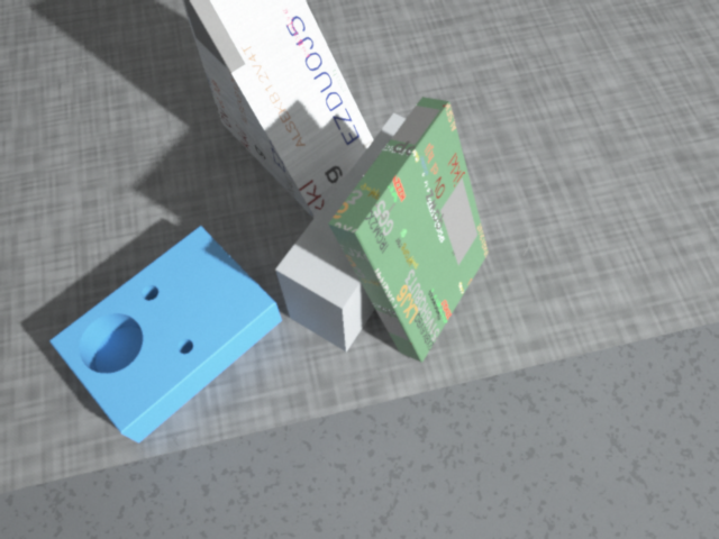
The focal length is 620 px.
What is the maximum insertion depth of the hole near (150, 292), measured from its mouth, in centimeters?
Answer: 1.2 cm
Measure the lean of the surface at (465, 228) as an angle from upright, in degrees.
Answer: 21 deg
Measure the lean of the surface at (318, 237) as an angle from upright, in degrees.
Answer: 90 deg
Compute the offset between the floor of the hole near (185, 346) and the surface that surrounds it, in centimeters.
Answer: 0.9 cm
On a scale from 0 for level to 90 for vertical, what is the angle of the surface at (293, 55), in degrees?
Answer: 49 deg
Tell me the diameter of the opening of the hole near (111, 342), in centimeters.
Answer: 2.7 cm
